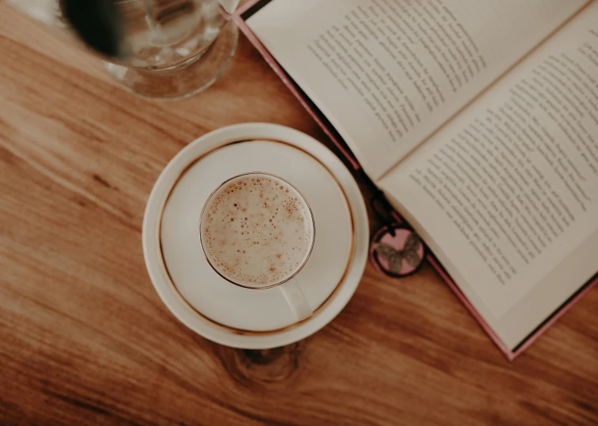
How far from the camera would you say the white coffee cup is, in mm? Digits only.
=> 359
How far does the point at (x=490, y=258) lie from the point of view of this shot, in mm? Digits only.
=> 386
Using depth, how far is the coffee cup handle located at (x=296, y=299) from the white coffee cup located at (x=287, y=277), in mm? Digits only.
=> 15
